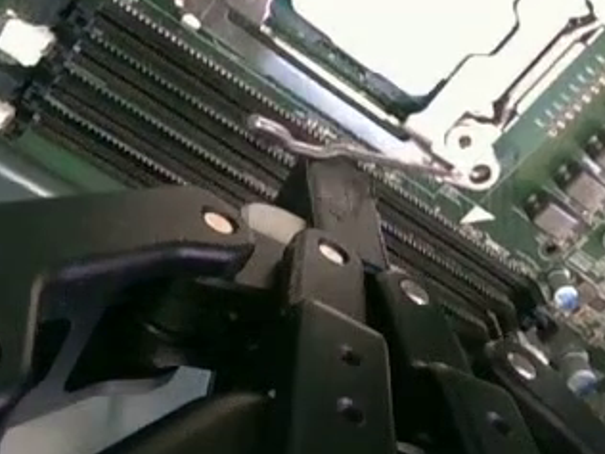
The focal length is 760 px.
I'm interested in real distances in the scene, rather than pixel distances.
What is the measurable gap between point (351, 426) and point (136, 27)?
0.383 ft

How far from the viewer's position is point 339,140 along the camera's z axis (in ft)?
0.617

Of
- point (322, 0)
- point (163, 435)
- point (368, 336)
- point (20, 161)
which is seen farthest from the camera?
point (20, 161)

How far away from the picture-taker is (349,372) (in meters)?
0.092

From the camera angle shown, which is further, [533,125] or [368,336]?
[533,125]

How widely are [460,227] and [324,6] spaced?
72 mm

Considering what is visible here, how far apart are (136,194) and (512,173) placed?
0.115 meters

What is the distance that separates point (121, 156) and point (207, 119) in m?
0.024

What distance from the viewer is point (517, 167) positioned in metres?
0.194

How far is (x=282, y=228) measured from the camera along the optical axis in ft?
0.438

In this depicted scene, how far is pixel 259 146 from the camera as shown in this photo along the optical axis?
0.186 m

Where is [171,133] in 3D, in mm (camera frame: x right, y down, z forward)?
(-32, -23, 185)

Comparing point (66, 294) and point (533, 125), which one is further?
point (533, 125)

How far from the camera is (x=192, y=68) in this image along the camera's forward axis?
0.174m

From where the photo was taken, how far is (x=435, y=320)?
0.123 meters

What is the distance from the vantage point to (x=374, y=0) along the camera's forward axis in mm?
162

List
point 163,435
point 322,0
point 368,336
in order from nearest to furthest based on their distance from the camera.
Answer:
point 163,435
point 368,336
point 322,0

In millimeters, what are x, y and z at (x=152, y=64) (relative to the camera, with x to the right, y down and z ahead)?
(-35, -37, 174)

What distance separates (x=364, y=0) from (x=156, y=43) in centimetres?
4.8

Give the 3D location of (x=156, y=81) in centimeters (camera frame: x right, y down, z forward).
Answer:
(-3.4, -3.4, 17.7)

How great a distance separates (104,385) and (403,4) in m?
0.102

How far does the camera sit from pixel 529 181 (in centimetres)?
19.6
